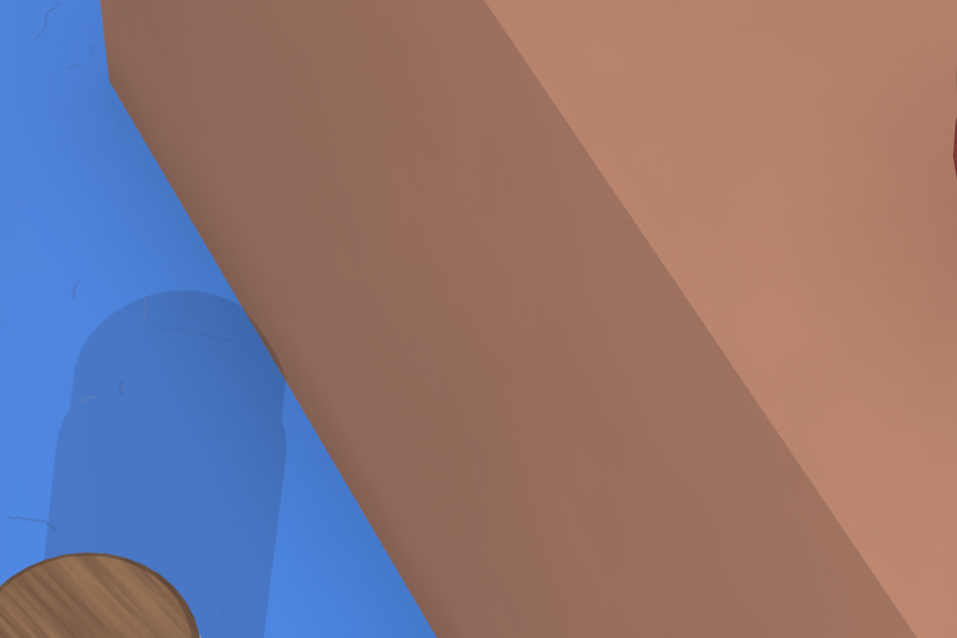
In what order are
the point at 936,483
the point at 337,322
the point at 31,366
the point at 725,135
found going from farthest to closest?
the point at 31,366 → the point at 337,322 → the point at 725,135 → the point at 936,483

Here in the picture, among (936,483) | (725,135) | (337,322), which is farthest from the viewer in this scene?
(337,322)

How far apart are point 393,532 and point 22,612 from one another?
0.173 m

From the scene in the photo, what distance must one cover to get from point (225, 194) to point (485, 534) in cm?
16.5

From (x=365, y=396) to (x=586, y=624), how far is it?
13.4cm

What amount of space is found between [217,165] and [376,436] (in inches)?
3.98

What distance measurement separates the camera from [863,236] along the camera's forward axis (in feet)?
2.073

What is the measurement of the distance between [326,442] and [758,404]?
0.351m

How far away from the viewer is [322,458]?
949 mm

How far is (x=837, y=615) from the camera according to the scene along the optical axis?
615mm

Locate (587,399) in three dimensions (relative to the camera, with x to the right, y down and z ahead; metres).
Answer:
(0.024, 0.018, 0.704)

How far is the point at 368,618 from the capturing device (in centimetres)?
92.0

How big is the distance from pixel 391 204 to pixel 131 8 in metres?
0.201

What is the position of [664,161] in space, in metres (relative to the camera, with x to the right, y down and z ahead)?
(0.037, -0.031, 0.641)

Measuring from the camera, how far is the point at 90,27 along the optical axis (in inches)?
40.78

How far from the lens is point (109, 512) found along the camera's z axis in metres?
0.937

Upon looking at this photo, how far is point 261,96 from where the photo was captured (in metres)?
0.857

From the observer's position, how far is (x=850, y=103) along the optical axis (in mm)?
650

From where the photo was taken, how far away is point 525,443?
760 millimetres

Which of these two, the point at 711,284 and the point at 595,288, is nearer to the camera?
the point at 711,284

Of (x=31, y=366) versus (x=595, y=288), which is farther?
(x=31, y=366)

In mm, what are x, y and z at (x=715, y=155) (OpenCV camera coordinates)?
(47, -33, 642)
